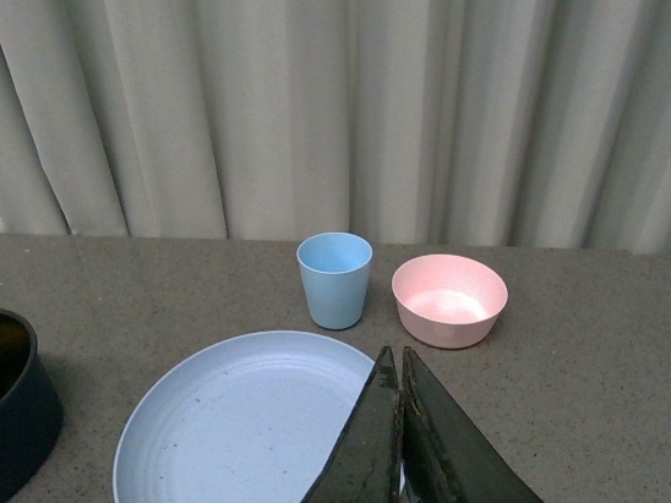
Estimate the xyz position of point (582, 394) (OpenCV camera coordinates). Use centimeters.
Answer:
(22.6, 13.1, 44.0)

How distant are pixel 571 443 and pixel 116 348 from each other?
0.44 m

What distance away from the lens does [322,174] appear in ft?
2.04

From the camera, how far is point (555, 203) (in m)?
0.64

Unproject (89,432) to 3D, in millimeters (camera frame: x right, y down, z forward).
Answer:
(-210, 156, 419)

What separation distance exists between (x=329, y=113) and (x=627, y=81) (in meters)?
0.35

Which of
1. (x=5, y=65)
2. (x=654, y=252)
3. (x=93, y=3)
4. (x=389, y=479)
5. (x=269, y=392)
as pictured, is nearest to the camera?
(x=389, y=479)

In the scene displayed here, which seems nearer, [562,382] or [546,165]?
[562,382]

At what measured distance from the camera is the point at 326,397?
436 mm

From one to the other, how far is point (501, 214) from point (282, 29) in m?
0.36

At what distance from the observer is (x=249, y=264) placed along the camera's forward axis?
0.63 meters

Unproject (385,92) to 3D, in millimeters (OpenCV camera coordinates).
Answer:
(59, -190, 578)

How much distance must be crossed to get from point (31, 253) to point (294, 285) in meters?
0.37

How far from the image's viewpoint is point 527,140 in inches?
24.14

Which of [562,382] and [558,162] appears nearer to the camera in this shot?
[562,382]

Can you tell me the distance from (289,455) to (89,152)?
18.27 inches

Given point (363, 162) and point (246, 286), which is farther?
point (363, 162)

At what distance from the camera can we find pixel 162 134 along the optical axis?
0.60 metres

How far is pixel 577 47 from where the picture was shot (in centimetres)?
55.0

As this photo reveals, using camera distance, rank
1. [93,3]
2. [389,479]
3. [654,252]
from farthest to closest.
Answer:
[654,252] → [93,3] → [389,479]

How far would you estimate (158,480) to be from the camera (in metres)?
0.37

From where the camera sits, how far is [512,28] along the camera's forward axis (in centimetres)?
53.0

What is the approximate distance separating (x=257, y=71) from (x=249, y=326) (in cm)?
28.8
